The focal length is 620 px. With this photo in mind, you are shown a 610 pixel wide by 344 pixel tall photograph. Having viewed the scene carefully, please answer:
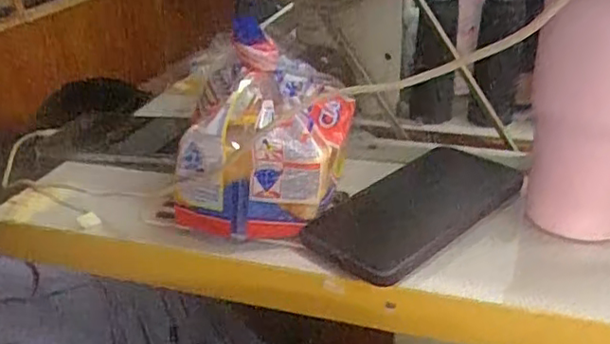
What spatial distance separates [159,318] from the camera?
785 mm

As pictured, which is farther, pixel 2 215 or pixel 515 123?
pixel 515 123

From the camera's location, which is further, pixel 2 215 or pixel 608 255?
pixel 2 215

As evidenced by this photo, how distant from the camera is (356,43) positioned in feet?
1.994

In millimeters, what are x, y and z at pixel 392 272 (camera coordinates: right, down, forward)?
(52, 60, 372)

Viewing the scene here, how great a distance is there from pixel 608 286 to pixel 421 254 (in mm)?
121

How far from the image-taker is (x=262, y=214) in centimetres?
40.8

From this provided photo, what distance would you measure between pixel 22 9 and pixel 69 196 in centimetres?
67.7

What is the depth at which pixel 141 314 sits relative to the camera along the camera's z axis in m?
0.774

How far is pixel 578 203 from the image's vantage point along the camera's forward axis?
0.395m

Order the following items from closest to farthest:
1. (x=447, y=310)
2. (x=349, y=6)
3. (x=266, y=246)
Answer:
(x=447, y=310) → (x=266, y=246) → (x=349, y=6)

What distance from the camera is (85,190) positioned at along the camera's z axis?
18.18 inches

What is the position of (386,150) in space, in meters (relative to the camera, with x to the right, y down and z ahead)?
(0.070, -0.019, 0.529)

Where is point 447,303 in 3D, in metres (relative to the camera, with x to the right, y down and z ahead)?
(0.084, 0.077, 0.366)

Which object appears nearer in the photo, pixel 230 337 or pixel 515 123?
pixel 515 123

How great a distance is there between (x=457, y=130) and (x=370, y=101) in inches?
3.20

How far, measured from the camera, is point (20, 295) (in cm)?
69.6

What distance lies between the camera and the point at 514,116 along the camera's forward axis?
22.80 inches

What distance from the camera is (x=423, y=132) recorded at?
0.560m

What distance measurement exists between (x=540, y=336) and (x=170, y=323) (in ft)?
1.769

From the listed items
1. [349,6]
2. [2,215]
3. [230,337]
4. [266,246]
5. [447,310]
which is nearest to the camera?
[447,310]

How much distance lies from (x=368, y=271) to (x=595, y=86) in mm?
172

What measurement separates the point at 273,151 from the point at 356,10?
225mm
